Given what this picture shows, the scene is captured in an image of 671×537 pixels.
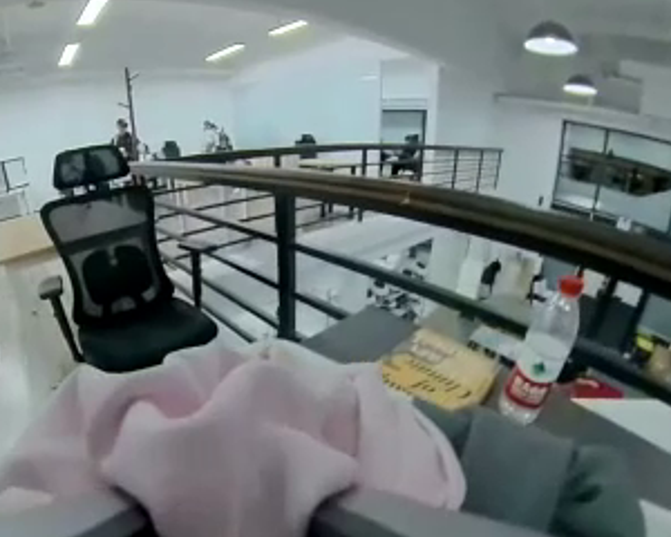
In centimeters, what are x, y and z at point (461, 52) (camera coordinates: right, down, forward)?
(184.1, -292.7, 436.9)

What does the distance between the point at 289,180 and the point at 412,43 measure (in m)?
3.648

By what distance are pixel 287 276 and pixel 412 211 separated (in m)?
0.527

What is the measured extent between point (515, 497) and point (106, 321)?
1540mm

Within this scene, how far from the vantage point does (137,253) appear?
4.493 ft

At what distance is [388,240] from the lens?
419.1 centimetres

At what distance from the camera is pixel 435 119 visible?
5.142 meters

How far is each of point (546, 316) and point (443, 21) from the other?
15.291 feet

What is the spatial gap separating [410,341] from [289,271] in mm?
612

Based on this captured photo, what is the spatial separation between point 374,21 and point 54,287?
3630 millimetres

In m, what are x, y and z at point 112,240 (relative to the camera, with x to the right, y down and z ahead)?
(-0.981, -0.145, 1.293)

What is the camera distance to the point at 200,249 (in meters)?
1.208

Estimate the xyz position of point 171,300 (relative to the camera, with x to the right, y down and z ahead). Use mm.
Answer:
(-738, 142, 1397)

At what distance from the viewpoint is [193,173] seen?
53.83 inches

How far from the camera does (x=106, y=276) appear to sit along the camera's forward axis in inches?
49.63

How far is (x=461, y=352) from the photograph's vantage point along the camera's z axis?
0.596m

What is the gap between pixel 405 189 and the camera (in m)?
0.785

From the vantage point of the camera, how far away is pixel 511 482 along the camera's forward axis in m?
0.160
